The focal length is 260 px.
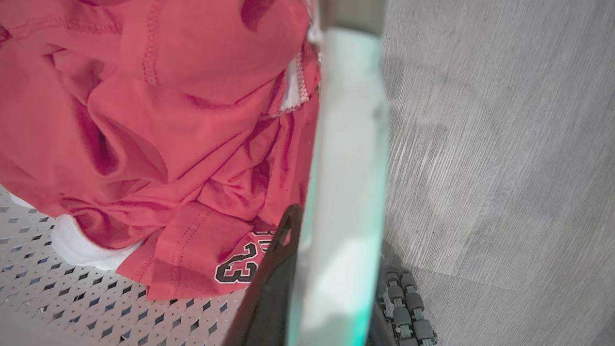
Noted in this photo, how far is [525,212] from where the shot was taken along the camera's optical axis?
1.317 ft

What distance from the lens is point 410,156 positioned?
0.405 metres

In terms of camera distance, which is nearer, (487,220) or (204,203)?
(204,203)

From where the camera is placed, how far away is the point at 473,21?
0.353 m

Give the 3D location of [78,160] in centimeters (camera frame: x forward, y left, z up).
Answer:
(15.0, 13.9, 0.8)

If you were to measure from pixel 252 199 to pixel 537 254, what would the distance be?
494 mm

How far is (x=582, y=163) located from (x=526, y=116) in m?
0.117

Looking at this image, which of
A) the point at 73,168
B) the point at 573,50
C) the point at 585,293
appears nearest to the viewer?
the point at 73,168

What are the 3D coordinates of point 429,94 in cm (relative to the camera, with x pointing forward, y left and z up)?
(38.1, -18.3, 11.9)

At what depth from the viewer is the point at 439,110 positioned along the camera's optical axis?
0.384m

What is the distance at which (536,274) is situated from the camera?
0.421 meters

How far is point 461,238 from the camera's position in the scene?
0.424 m

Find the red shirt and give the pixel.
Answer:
(157,139)

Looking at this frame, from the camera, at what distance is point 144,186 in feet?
0.567

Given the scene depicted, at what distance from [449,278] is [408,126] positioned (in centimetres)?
27.4

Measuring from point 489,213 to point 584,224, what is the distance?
15.3 cm

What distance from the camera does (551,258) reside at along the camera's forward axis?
16.20 inches

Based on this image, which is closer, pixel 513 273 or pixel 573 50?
pixel 573 50
